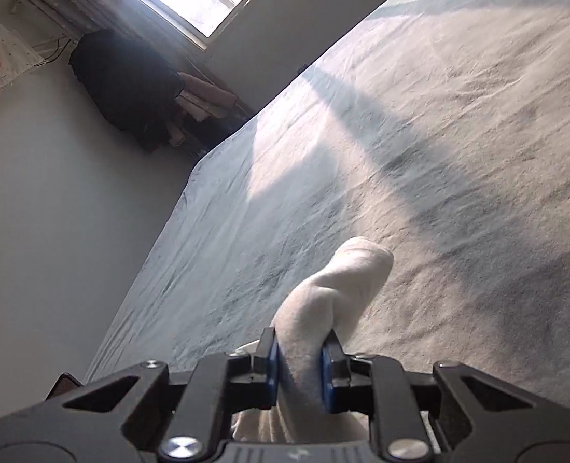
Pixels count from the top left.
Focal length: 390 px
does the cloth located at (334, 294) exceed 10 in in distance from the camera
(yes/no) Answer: no
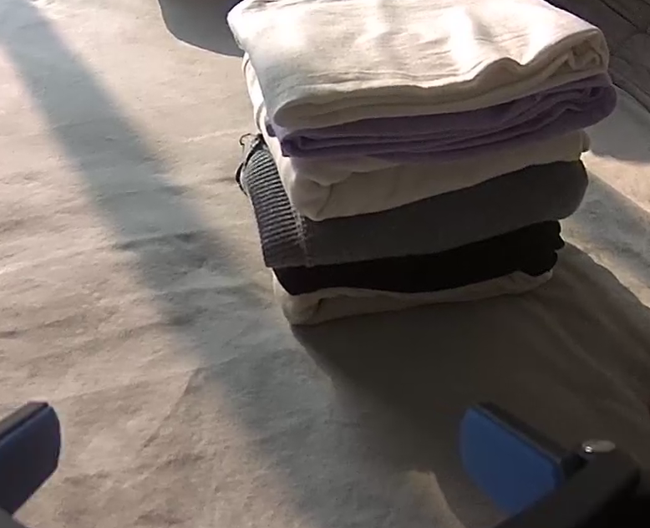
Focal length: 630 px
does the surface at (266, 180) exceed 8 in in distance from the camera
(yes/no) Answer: yes
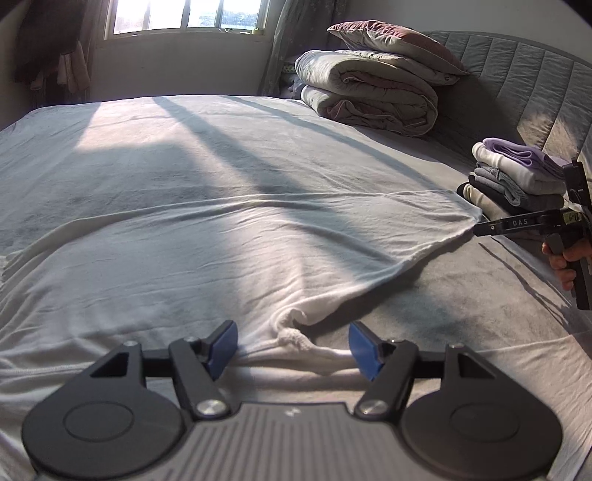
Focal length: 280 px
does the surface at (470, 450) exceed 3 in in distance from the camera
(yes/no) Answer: no
